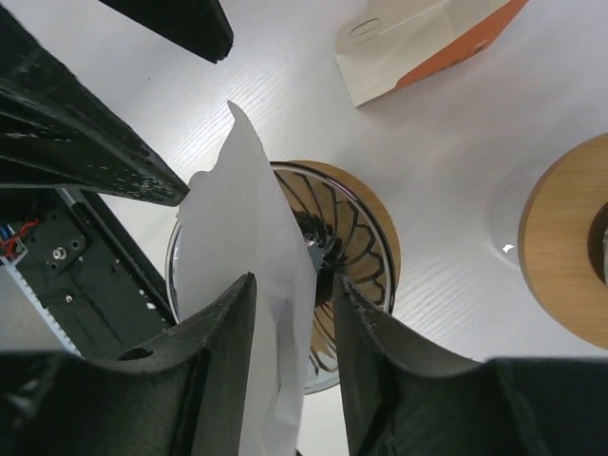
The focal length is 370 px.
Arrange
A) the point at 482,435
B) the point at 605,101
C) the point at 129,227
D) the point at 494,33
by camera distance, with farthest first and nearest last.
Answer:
the point at 129,227, the point at 605,101, the point at 494,33, the point at 482,435

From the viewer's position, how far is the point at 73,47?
0.398 metres

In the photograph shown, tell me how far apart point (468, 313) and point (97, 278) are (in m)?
0.395

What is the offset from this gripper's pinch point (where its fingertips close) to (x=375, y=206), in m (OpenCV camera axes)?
(0.045, -0.034, 0.064)

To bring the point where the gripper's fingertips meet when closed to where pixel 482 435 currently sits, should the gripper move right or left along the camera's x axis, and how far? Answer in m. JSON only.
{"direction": "right", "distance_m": 0.022}

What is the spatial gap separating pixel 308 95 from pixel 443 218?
0.560 ft

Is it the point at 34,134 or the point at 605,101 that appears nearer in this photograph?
the point at 34,134

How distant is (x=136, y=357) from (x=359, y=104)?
1.045 ft

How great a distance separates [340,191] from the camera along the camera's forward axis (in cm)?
16.2

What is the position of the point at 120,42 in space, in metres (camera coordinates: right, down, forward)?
(-0.193, -0.198, 0.386)

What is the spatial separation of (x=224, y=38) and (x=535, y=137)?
0.293 meters

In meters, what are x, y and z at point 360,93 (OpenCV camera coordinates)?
(0.052, -0.127, 0.342)

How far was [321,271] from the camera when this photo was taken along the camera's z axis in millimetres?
219

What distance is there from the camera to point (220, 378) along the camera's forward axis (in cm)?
8.0

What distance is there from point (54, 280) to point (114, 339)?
100mm

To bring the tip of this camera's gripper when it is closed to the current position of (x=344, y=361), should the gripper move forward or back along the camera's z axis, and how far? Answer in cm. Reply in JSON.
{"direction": "back", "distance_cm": 3.7}

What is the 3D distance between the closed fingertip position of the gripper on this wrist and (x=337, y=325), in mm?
28

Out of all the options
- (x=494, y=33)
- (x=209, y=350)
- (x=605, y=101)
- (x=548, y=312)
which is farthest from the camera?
(x=605, y=101)

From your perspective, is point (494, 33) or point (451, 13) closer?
point (494, 33)

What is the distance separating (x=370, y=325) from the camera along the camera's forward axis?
0.092m

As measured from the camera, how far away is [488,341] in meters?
0.342

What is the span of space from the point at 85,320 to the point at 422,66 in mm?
432

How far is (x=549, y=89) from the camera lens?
31.0 centimetres

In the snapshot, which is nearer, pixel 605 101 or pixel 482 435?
pixel 482 435

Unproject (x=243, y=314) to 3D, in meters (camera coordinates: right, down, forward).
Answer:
(-0.018, 0.026, 0.114)

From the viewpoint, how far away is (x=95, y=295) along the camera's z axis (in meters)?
0.420

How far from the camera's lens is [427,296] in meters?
0.349
